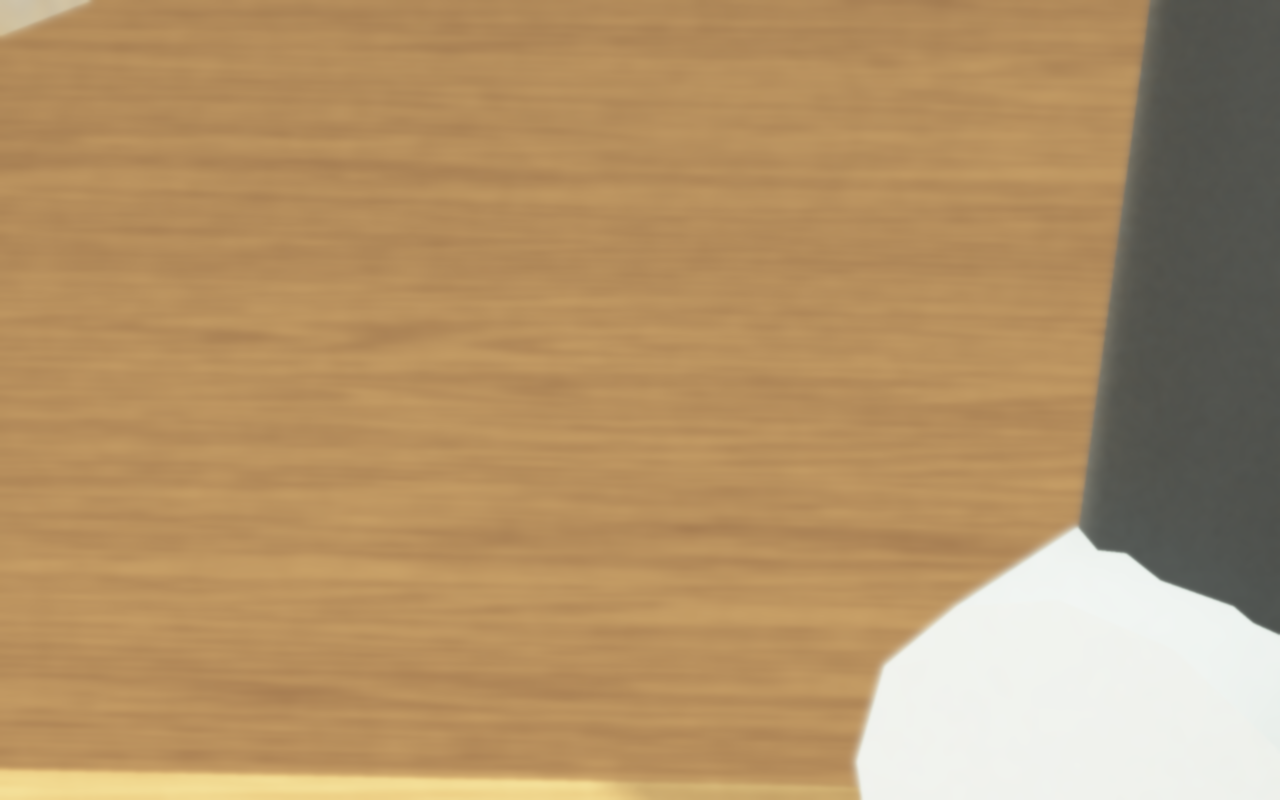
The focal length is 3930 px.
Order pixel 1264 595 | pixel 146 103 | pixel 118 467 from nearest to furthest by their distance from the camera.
1. pixel 1264 595
2. pixel 118 467
3. pixel 146 103

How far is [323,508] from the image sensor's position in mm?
2219

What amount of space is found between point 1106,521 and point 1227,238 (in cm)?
5.0

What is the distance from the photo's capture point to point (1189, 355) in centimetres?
47.5

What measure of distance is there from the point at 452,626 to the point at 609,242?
475mm

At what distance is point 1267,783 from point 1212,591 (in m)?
0.026

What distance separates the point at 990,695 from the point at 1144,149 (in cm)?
7.4

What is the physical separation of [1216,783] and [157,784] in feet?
1.334

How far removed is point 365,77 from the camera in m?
2.749

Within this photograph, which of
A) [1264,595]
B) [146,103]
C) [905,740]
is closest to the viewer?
[1264,595]

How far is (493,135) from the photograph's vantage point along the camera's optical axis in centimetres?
266.4

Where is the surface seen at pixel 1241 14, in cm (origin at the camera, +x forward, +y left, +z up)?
(45.1, -6.9, 4.4)

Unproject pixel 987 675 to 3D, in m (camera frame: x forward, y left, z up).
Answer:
(0.500, -0.044, -0.035)

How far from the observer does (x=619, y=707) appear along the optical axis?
2.038m

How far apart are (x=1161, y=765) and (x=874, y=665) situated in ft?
5.227

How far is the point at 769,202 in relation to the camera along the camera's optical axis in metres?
2.572

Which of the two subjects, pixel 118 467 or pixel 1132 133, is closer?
pixel 1132 133

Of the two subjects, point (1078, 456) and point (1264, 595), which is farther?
point (1078, 456)

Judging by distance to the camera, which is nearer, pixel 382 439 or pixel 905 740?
pixel 905 740

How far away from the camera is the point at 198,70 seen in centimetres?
275.9

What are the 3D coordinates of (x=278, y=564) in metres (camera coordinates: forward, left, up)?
(2.165, 0.199, -0.091)

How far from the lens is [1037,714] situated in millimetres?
496

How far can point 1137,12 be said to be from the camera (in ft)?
9.365
